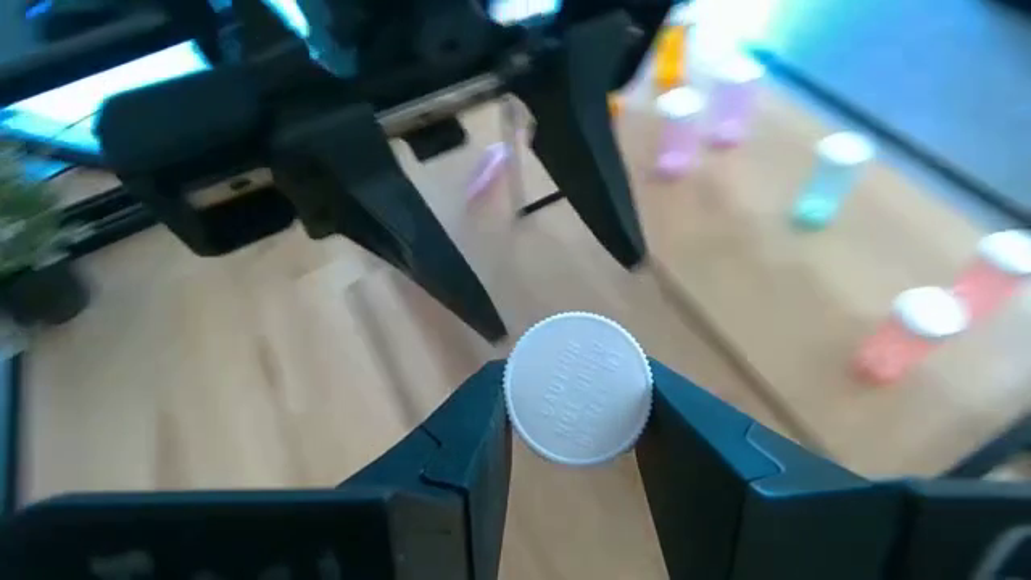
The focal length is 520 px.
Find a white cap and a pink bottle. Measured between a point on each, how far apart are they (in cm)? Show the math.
White cap: pixel (577, 371), depth ≈ 8.8 cm
Pink bottle: pixel (928, 316), depth ≈ 24.3 cm
Gap across the image ≈ 18.0 cm
Depth gap = 24.3 − 8.8 = 15.5 cm
Straight-line distance = √(gap across the image² + depth gap²) = √(18.0² + 15.5²) = 23.8 cm
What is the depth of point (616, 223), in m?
0.181
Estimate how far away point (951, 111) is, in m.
1.831
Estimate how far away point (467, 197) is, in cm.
60.7
